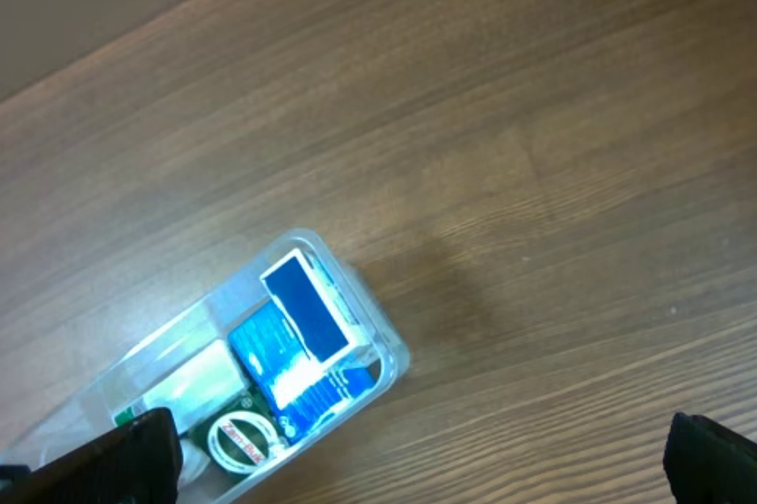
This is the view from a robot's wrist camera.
How far should I advance the hand so its fingertips are level with the container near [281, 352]? -> 10.4 inches
Does the container appear on the left or right relative to the tool tip? -> left
